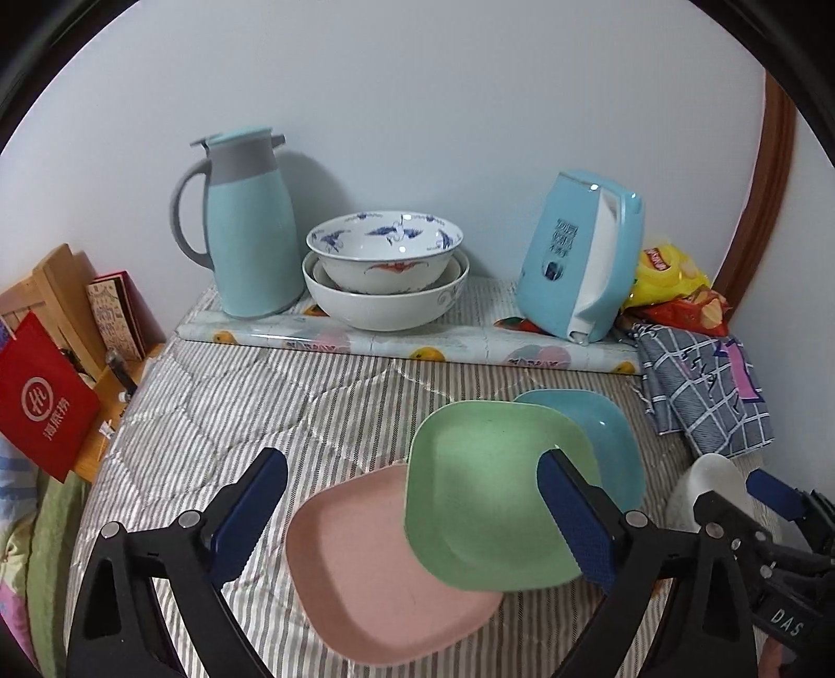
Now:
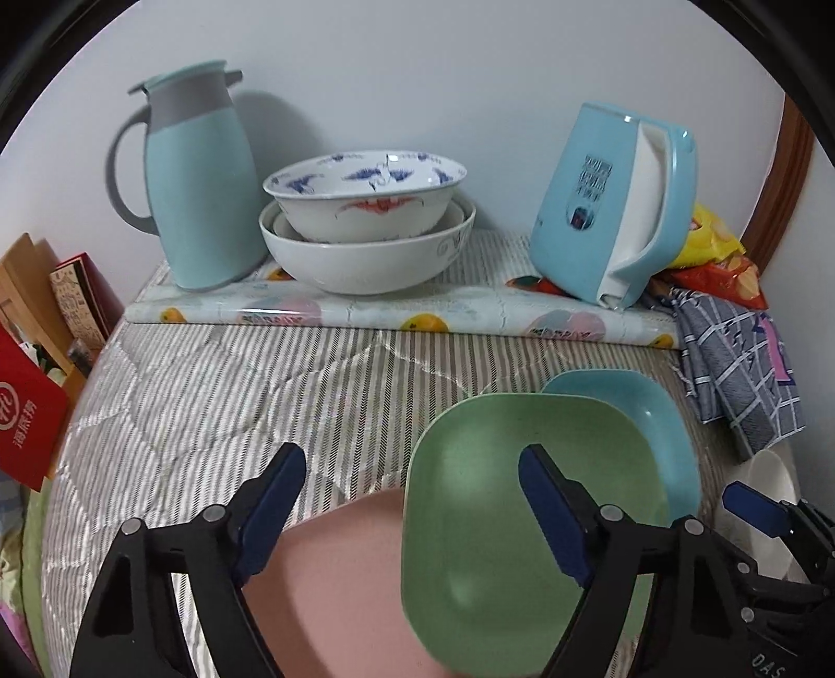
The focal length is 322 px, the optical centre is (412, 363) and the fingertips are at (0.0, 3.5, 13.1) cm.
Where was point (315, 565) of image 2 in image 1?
[339, 520]
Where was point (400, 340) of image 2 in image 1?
[408, 366]
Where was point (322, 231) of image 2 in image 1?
[352, 282]
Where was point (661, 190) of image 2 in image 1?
[614, 245]
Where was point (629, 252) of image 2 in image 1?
[591, 296]
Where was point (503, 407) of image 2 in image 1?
[478, 411]
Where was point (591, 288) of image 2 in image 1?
[562, 327]
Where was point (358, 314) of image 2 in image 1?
[378, 346]
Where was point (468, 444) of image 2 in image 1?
[453, 438]
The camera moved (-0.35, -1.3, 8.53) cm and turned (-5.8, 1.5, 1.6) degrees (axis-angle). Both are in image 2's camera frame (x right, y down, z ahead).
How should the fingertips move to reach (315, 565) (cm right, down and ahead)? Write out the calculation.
Same point in image 1: (339, 520)
Lens distortion: too large to triangulate
Estimated depth ≈ 15.0 cm
Right of the camera ≈ -5.4 cm
Down from the camera ≈ 11.5 cm
Offset = (right, down, depth) − fingertips = (-5.4, 11.5, 15.0) − (0.0, 3.5, 13.1) = (-5.4, 8.0, 1.9) cm
Between the fingers? no
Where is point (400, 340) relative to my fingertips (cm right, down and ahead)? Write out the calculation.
Same point in image 1: (408, 366)
Lens distortion: small
Corrected for the turn = (408, 366) rotated by (5.8, -1.5, -1.6) degrees = (399, 334)
Shift in y = 334 − 340 = -6 px, too small to triangulate
Estimated depth ≈ 26.1 cm
Right of the camera = (x − centre x) × depth / focal length = (400 − 412) × 26.1 / 322 = -1.0 cm
Down from the camera = (y − centre y) × depth / focal length = (340 − 363) × 26.1 / 322 = -1.9 cm
Offset = (right, down, depth) − fingertips = (-1.0, -1.9, 26.1) − (0.0, 3.5, 13.1) = (-1.0, -5.4, 13.0) cm
Between the fingers? no
